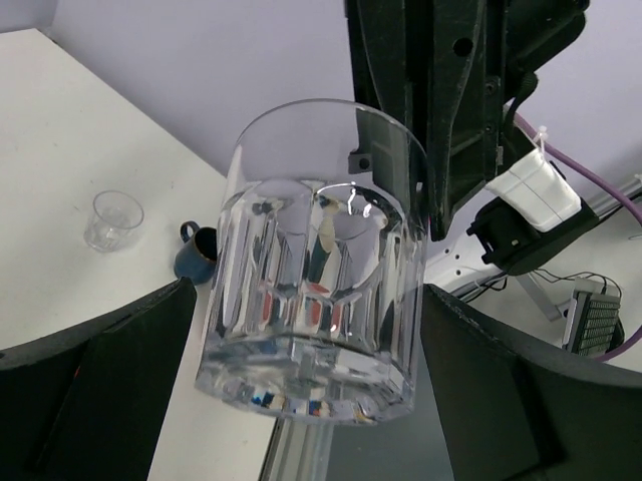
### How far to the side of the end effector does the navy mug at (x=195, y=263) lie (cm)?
Left: 17.5 centimetres.

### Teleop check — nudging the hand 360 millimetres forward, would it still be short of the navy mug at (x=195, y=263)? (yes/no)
No.

